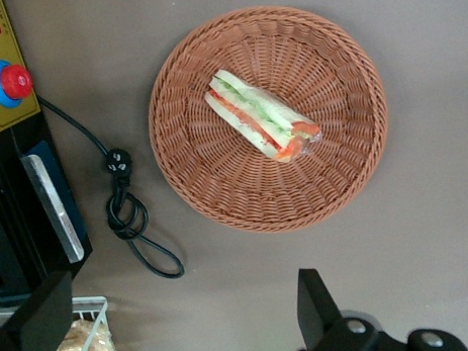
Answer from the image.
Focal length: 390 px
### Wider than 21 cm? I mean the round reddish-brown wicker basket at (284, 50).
yes

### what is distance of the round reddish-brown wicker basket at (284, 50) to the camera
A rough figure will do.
about 50 cm

